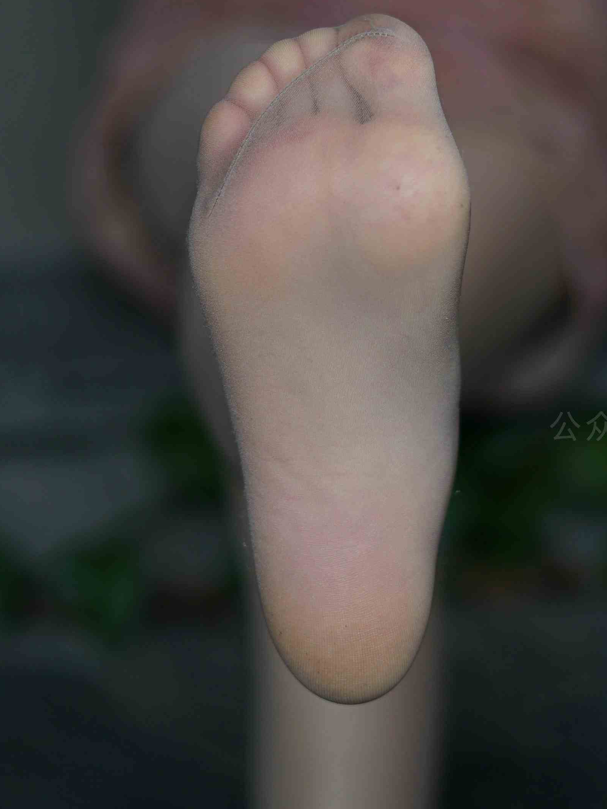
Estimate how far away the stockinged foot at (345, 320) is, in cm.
76.2
